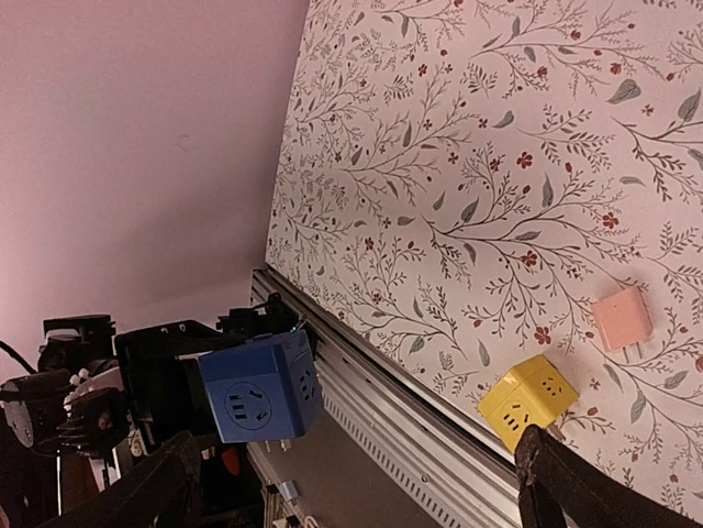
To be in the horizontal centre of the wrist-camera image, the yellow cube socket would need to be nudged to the left.
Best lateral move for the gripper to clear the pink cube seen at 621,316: left.
